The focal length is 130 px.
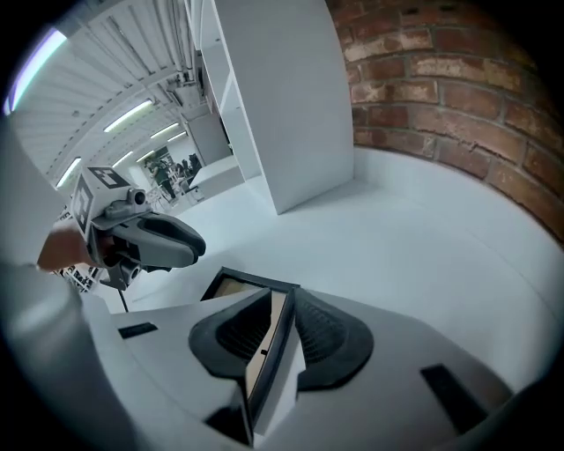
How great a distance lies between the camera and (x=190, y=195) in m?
2.359

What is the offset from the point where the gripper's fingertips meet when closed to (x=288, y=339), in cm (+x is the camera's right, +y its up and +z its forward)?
(1.2, -6.2, 0.1)

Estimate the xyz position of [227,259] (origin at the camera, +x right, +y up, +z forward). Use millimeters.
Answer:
(-92, -59, 207)

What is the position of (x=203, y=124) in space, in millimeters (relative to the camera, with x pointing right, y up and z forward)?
(-1339, 1662, 1708)

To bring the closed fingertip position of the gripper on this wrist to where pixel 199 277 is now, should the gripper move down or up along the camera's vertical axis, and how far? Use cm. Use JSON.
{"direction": "down", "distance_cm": 3.6}

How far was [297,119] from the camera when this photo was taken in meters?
0.185

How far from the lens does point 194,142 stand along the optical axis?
5.746ft

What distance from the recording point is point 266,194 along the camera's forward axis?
0.347 meters

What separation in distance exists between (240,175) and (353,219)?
3.349ft

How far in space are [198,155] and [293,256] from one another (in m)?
2.523

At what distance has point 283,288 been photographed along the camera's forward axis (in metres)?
0.147

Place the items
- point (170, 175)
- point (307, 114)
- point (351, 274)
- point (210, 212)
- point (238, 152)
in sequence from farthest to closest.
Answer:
1. point (170, 175)
2. point (238, 152)
3. point (210, 212)
4. point (307, 114)
5. point (351, 274)

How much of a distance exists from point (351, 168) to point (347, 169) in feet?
0.045

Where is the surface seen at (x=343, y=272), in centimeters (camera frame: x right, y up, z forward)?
(7.3, -5.9, 14.8)

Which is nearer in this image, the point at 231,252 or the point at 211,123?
the point at 231,252

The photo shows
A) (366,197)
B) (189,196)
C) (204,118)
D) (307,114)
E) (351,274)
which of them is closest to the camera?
(351,274)

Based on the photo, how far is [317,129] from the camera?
20.9 cm

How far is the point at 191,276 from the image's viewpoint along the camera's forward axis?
0.195 meters

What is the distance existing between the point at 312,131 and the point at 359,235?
194 mm

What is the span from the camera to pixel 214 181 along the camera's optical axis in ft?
3.100

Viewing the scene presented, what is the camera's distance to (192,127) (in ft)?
5.393

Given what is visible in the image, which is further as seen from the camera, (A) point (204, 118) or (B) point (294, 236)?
(A) point (204, 118)

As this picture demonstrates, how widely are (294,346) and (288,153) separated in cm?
26.1

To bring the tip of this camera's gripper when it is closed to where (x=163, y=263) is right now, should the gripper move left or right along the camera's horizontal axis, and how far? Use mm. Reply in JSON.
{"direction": "left", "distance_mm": 120}

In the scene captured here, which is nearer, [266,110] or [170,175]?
[266,110]

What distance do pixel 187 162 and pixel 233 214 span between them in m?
3.951

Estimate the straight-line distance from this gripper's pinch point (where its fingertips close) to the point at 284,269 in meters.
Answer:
0.065
